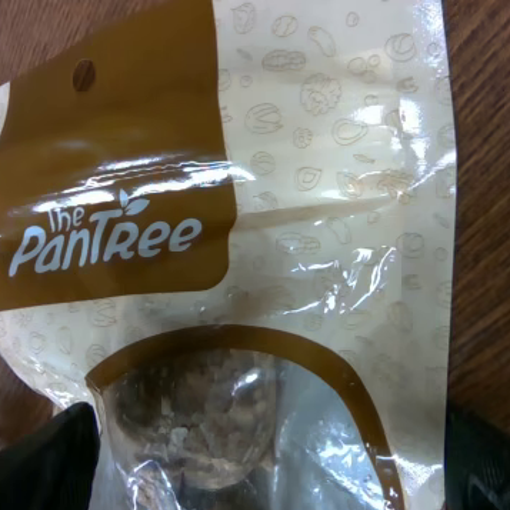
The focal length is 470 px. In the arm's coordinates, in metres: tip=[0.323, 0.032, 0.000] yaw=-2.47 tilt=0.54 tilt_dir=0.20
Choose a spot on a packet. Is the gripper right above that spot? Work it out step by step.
Packet: at (187, 249)
Spot straight below the gripper: (270, 425)
Offset right in the picture ≈ -0.016 m
Offset up in the picture ≈ 0.036 m
Picture right, in the arm's axes = (cos(yaw), sin(yaw)) = (cos(-2.47), sin(-2.47)) = (-0.783, -0.622)
Picture up, in the arm's axes = (-sin(yaw), cos(yaw)) = (0.622, -0.783)
Move = offset right × picture right + offset up × picture up = -0.016 × (-0.783, -0.622) + 0.036 × (0.622, -0.783) = (0.035, -0.018) m
New position = tip + move = (0.323, 0.032) + (0.035, -0.018) = (0.358, 0.014) m
Distance to move = √(0.035² + (-0.018)²) = 0.039 m
Lined up (within 0.02 m)? 0.039 ≥ 0.02, so no
